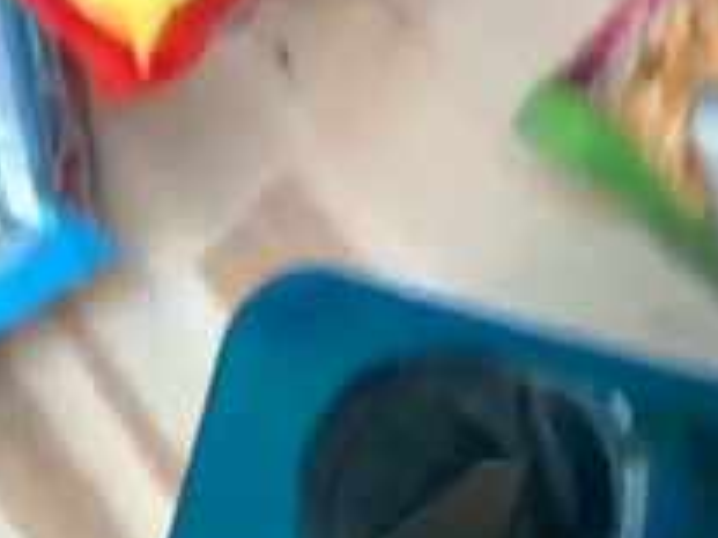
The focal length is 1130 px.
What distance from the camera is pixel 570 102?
0.821 ft

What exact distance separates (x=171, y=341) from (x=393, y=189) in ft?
0.247

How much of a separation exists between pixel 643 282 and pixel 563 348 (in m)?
0.062

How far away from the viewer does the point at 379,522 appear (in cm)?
16.5

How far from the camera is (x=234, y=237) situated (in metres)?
0.316

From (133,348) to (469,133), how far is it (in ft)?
0.365

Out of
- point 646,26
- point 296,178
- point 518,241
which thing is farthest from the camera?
point 296,178

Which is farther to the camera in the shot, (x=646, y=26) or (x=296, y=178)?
(x=296, y=178)

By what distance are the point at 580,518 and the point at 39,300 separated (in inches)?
8.14

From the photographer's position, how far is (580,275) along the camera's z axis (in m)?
0.267

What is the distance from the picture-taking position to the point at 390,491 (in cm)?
16.6

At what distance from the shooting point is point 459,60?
0.959ft

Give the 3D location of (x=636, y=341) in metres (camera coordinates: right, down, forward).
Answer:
(0.065, 0.017, 0.257)

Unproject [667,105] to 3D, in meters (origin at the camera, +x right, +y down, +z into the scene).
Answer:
(0.065, -0.034, 0.230)

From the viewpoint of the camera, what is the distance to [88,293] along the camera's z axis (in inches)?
13.26

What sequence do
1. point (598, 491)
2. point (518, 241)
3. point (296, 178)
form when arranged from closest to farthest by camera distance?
1. point (598, 491)
2. point (518, 241)
3. point (296, 178)

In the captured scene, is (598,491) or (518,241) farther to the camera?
(518,241)

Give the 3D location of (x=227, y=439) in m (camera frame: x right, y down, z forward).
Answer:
(-0.025, 0.034, 0.232)

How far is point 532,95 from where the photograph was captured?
0.256m

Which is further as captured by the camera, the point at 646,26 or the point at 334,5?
the point at 334,5

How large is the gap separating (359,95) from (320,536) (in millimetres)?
159

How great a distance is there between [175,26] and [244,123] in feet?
0.174

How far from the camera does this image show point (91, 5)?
279 millimetres
